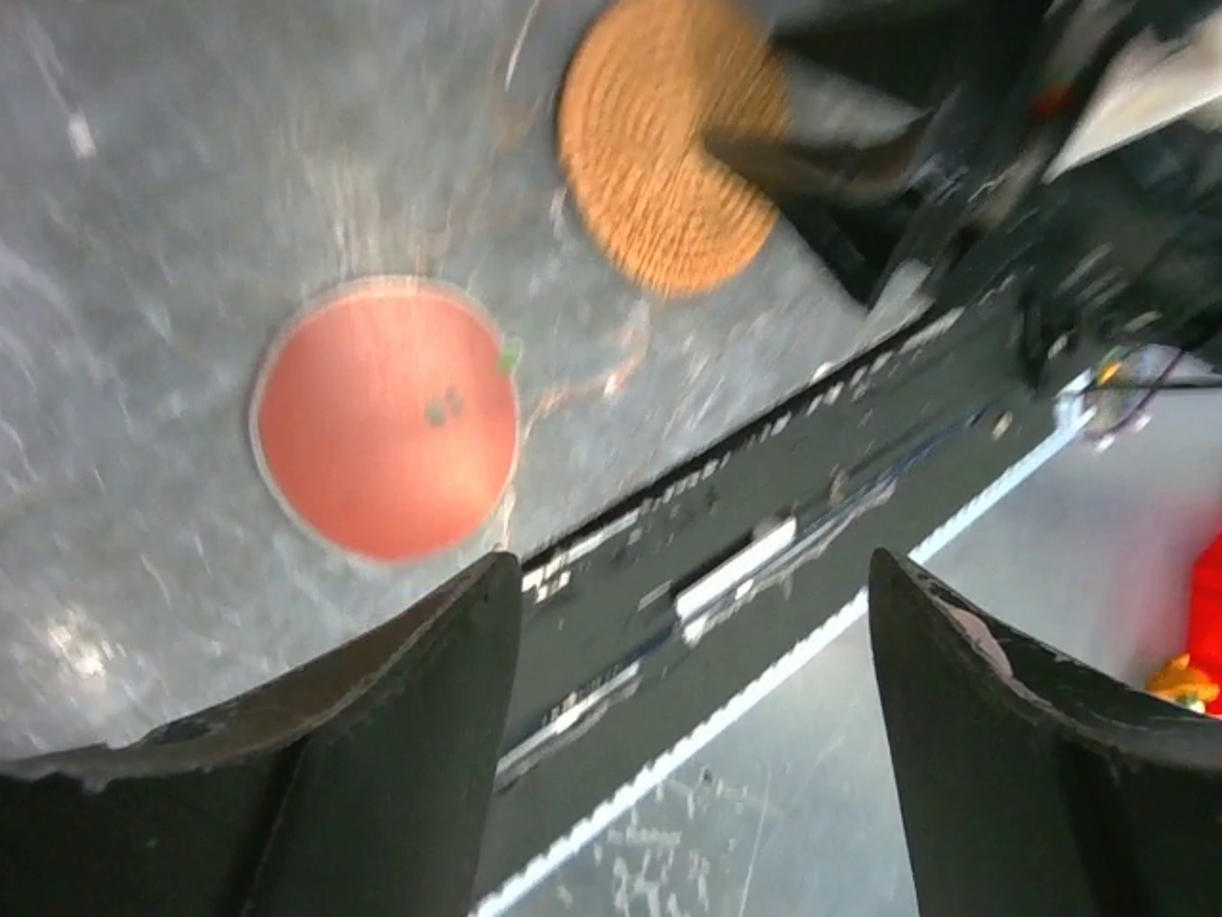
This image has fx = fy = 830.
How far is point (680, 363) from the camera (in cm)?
31.2
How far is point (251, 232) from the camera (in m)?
0.21
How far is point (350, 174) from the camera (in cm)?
22.3
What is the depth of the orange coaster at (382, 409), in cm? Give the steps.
Actual size ≈ 8.6 cm
Edge pixels: (341, 288), (429, 551)
Size in the image = √((429 - 341)² + (551 - 288)²) = 277 px
Distance from the camera = focal length × actual size / size in the image = 830 × 8.6 / 277 = 25.8 cm
